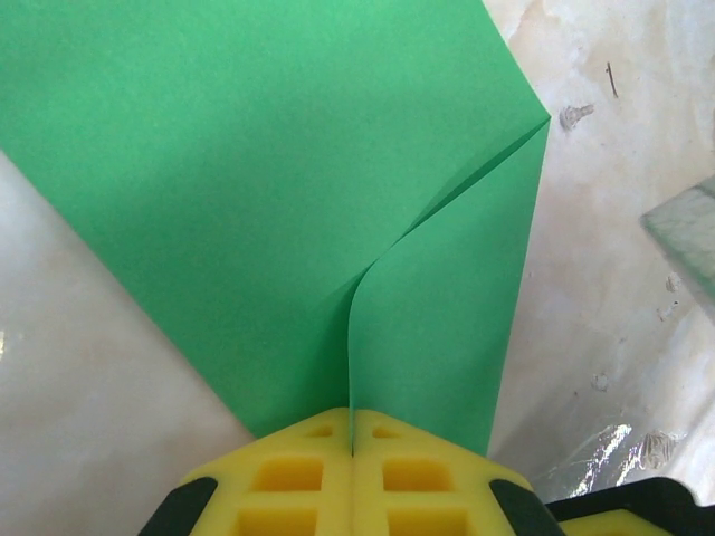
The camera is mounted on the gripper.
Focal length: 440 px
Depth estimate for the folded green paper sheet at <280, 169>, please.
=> 8.4 cm
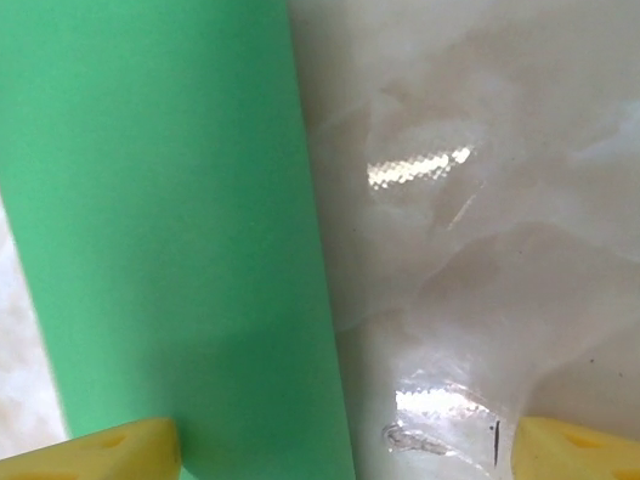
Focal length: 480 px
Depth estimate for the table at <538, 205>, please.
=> 8.2 cm
